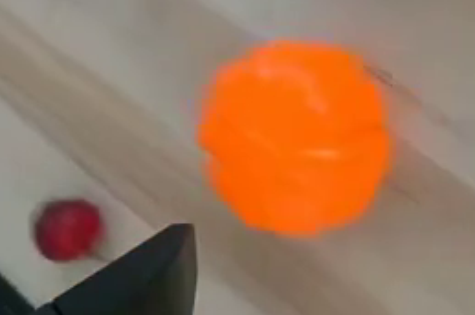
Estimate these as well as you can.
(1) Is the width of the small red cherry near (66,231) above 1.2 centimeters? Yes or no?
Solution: yes
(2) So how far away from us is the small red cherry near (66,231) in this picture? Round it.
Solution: 20 centimeters
